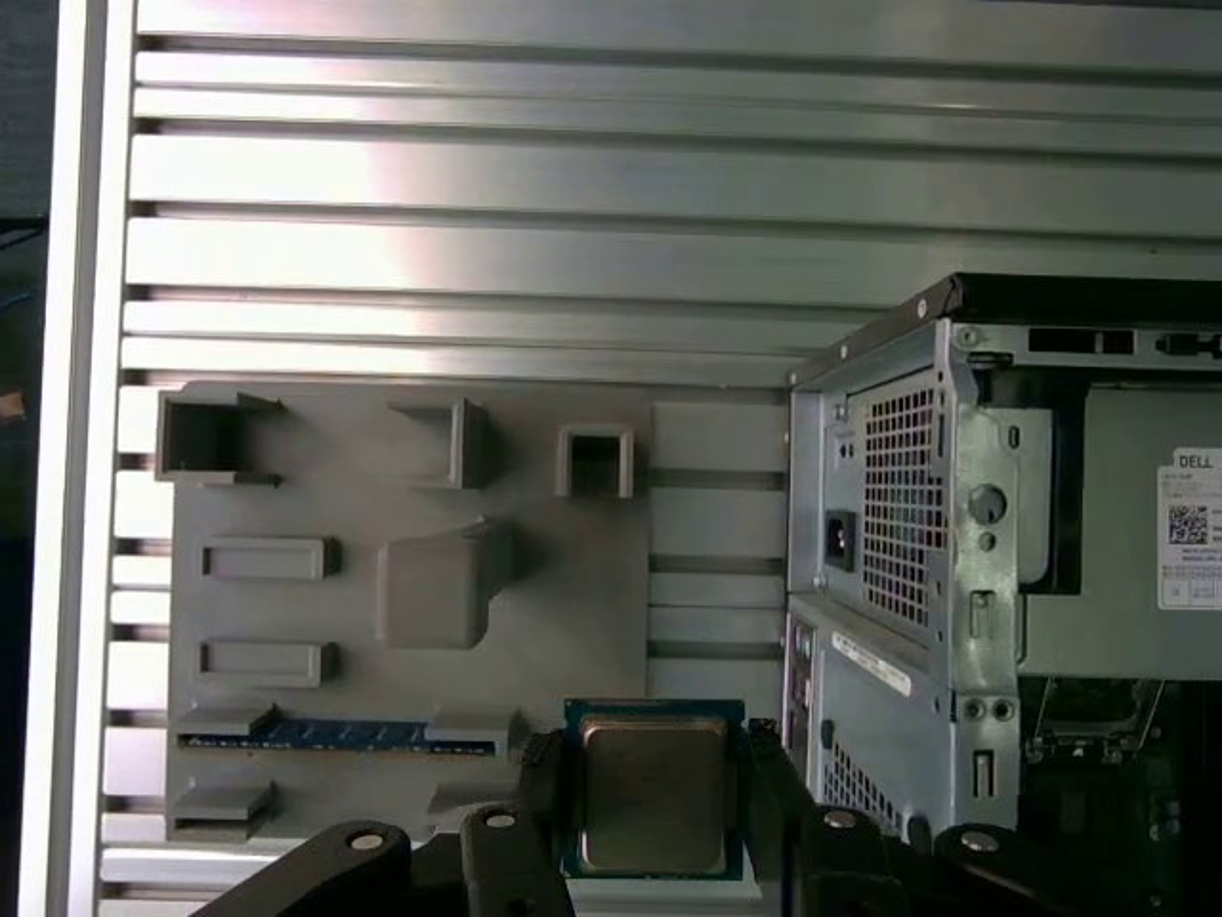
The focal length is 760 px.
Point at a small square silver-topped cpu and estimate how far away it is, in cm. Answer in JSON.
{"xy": [655, 793], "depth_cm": 15.0}
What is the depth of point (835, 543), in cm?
32.3
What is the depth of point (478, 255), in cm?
35.4
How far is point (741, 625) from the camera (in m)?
0.353
